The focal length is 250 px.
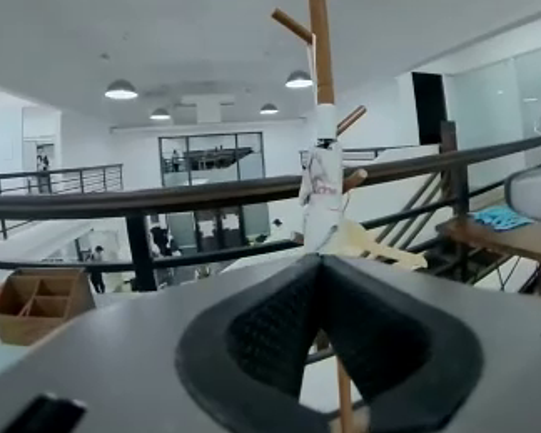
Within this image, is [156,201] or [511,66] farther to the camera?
[511,66]

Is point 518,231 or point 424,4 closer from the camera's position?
point 518,231

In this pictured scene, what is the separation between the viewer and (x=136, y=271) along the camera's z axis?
2.737ft

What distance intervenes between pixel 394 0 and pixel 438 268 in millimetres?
3908

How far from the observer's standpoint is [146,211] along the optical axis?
807mm

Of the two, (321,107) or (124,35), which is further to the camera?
(124,35)

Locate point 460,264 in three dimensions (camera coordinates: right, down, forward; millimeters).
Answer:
(1011, 335, 1203)

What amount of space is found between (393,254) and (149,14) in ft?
14.633

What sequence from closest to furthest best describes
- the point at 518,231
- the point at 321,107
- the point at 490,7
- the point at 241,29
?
1. the point at 321,107
2. the point at 518,231
3. the point at 490,7
4. the point at 241,29

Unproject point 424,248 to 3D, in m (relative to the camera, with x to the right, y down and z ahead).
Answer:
(0.744, 0.196, 1.140)

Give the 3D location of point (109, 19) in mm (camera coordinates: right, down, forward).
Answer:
(-2673, -2740, 2856)

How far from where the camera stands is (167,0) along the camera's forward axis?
271.8 centimetres

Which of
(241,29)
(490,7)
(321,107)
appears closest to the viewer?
(321,107)

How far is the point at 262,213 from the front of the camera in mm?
8361

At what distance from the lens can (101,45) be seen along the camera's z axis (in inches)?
136.00

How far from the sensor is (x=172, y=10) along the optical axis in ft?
9.670

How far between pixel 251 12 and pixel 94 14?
8.181 feet

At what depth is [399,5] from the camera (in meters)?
2.543

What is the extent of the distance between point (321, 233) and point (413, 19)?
4.033 m

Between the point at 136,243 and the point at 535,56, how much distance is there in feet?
17.793

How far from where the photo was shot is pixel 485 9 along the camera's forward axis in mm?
1543

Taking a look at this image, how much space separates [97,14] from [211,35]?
194.1cm

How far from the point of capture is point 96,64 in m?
3.926
